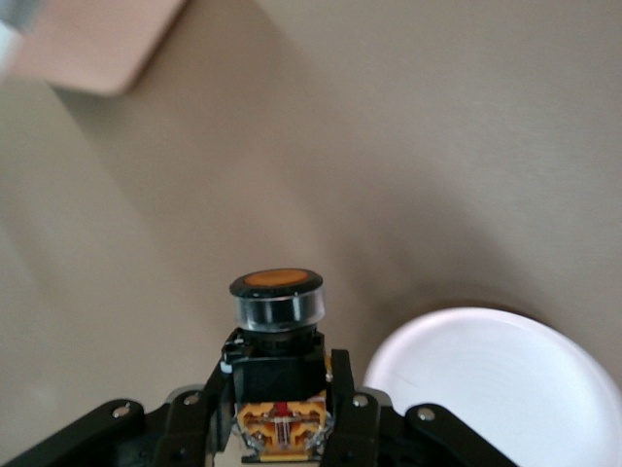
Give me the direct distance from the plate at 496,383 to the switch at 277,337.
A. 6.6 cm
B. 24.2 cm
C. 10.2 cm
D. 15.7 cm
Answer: B. 24.2 cm
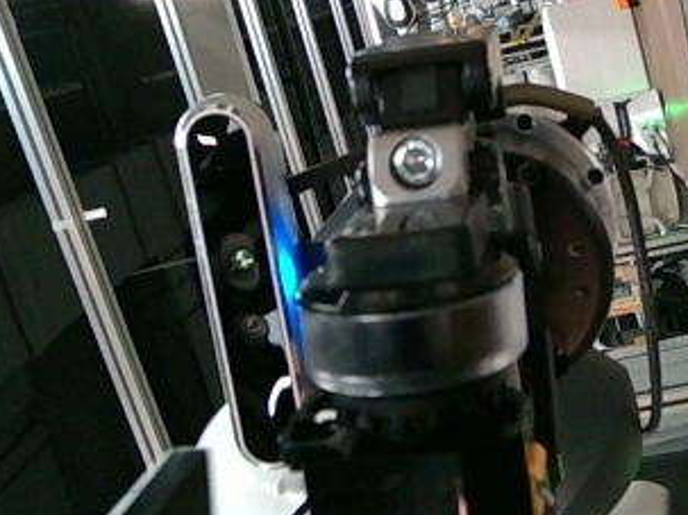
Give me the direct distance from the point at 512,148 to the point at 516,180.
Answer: 1.0 cm
